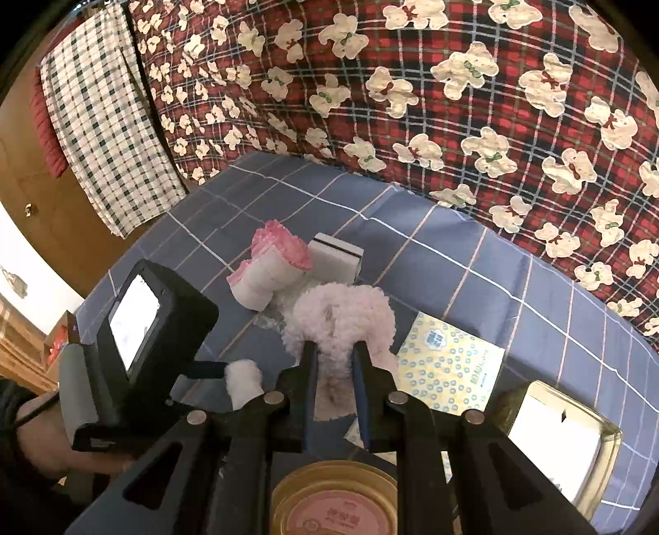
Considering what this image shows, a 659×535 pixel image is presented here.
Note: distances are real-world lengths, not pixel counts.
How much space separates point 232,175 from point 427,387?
543 mm

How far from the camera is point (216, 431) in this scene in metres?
0.064

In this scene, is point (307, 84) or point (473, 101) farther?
point (307, 84)

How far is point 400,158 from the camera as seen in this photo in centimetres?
34.4

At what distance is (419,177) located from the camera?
354 mm

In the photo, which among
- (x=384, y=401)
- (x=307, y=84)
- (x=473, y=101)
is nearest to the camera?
(x=384, y=401)

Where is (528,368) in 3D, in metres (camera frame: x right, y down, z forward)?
(0.228, 0.101, 0.216)

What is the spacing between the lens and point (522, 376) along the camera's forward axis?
212 mm

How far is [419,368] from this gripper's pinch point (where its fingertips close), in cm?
9.7

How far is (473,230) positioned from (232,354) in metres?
0.374

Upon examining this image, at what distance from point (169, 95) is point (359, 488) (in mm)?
1016

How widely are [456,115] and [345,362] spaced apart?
30.5 cm

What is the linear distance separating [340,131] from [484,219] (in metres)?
0.272

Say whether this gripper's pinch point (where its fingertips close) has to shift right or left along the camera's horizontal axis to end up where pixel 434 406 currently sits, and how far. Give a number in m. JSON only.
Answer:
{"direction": "right", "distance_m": 0.077}

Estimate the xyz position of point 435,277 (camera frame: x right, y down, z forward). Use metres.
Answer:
(0.129, -0.006, 0.301)

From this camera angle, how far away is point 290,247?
0.239m

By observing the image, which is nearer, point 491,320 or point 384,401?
point 384,401

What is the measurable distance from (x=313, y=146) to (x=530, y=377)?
509mm

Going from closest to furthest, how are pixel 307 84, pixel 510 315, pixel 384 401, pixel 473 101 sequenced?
pixel 384 401 → pixel 473 101 → pixel 510 315 → pixel 307 84

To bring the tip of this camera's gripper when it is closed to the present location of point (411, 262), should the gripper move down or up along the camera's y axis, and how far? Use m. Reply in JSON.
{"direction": "up", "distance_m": 0.061}

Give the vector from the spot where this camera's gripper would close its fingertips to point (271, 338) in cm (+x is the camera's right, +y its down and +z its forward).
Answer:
(-7.0, 2.8, 14.6)

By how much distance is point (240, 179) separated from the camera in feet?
1.576

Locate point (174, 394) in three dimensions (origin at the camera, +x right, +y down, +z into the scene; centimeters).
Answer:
(-18.7, 13.3, 23.5)

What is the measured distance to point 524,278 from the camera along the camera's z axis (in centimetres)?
28.3

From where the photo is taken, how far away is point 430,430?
0.060 m

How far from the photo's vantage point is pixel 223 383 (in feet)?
0.812
